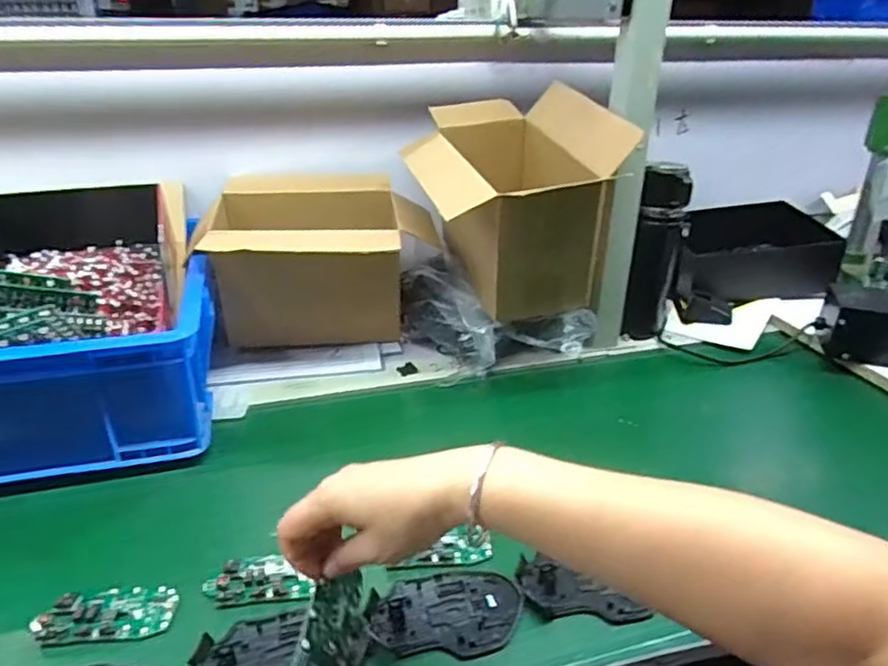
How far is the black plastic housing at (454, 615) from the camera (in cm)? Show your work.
Opposite edges: (368, 615), (520, 615)
True span: about 11.5 cm
Span in the image = 520 - 368 = 152 px
Focal length: about 620 px
Depth = focal length * true span / span in the image = 620 * 11.5 / 152 = 46.9 cm
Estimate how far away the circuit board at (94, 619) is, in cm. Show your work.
Opposite edges: (29, 621), (176, 610)
True span: about 11.1 cm
Span in the image = sqrt((176 - 29)^2 + (621 - 610)^2) = 147 px
Depth = focal length * true span / span in the image = 620 * 11.1 / 147 = 46.8 cm
